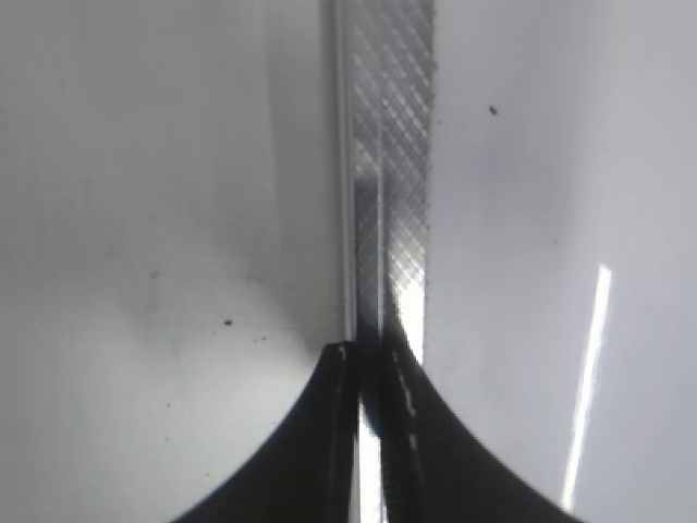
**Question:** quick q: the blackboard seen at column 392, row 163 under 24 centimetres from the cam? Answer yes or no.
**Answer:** Yes.

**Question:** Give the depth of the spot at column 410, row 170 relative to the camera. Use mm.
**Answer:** Approximately 104 millimetres.

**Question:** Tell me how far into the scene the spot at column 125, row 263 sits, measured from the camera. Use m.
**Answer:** Approximately 0.106 metres.

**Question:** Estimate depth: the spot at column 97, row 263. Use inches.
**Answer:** Approximately 4.1 inches.

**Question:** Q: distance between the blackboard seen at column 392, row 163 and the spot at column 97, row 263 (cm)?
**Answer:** Approximately 6.0 centimetres.

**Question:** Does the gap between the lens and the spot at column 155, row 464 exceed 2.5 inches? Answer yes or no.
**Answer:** Yes.

